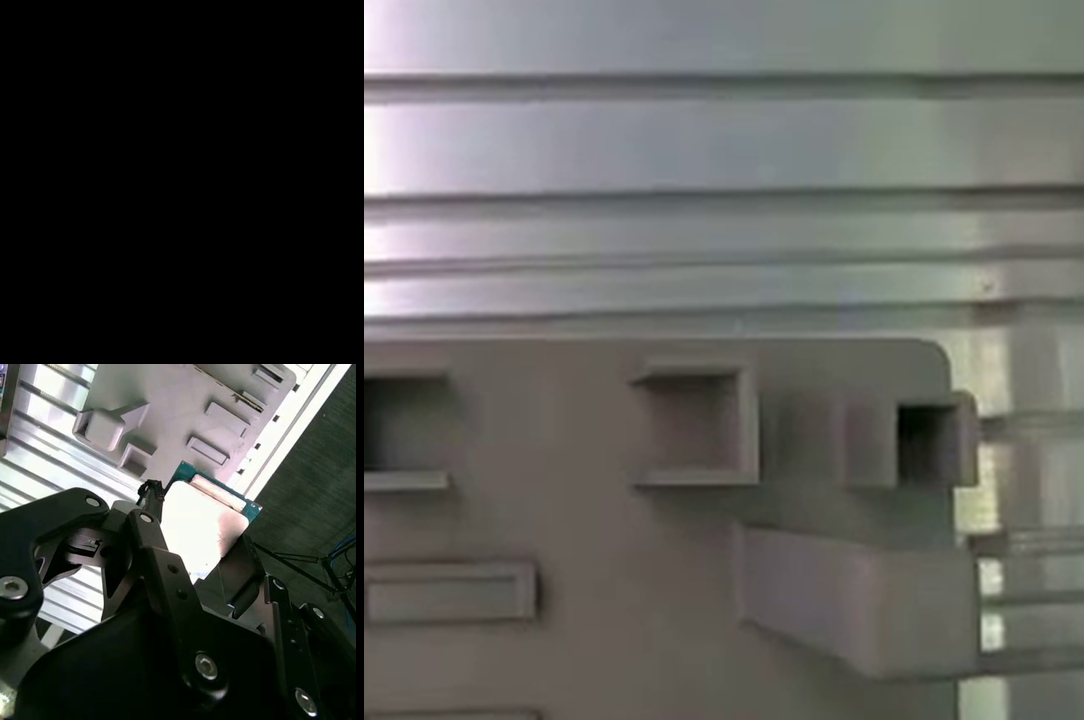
### Work out how far the grey tray at (617, 493) is from the camera's viewpoint. Use centimetres. Leave out the unit.
42.4

### I need to know if the point at (694, 277) is closer than 80 cm to the camera.
yes

### Camera-to-point at (694, 299) range? Use centimetres. Leave out the unit.
44.4

### Tell me the distance between the camera and the point at (986, 519). Use centimetres. Leave out the unit.
46.3

